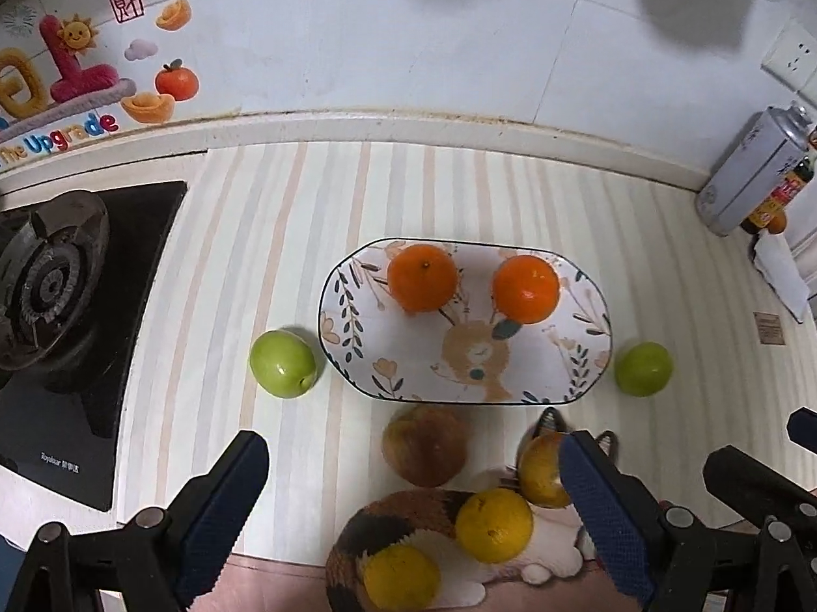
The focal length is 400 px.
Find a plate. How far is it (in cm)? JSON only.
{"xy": [461, 351], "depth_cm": 36.8}
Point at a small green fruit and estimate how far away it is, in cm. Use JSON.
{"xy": [645, 366], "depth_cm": 33.0}
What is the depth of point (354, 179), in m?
0.45
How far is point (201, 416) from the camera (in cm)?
33.4
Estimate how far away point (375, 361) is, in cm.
35.6
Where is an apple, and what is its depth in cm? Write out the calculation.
Pixel: (284, 366)
Endpoints: (257, 338), (308, 389)
Apparent span = √((308 − 257)² + (389 − 338)²) = 72 px
Physical span ≈ 6.1 cm
Distance = focal length × physical span / apparent span = 400 × 6.1 / 72 = 33.9 cm
